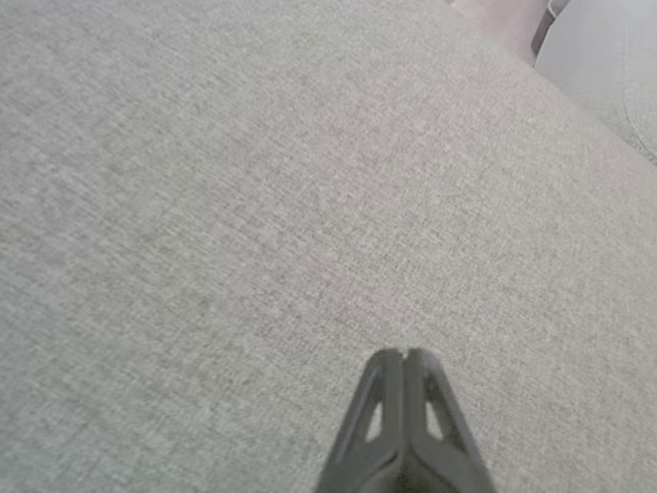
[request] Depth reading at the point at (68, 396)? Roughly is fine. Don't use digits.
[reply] Twelve centimetres.
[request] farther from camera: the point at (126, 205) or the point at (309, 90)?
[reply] The point at (309, 90).
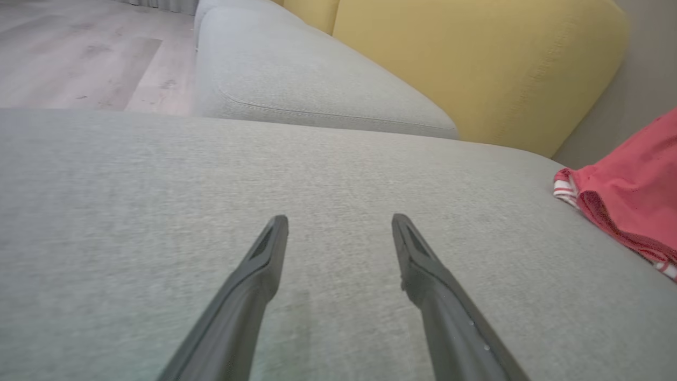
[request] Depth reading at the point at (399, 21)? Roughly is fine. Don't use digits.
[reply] Ninety centimetres.
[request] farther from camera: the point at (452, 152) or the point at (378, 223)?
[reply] The point at (452, 152).
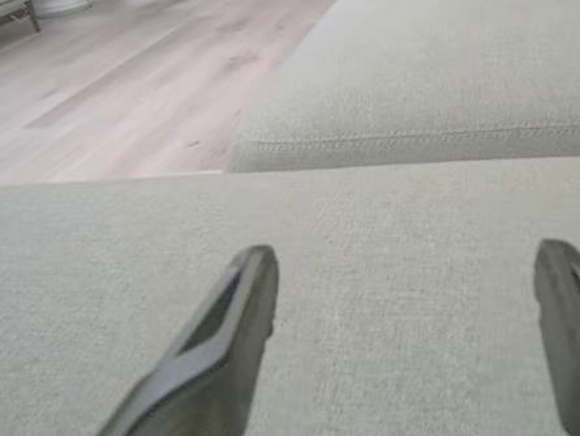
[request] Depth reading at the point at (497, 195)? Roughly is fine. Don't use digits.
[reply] Thirty-six centimetres.
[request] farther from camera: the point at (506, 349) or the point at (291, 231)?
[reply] The point at (291, 231).
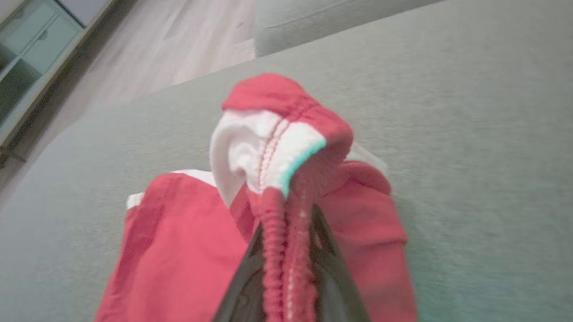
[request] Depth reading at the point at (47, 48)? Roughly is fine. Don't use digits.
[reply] One hundred eighty centimetres.
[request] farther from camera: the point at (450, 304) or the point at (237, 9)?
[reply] The point at (237, 9).
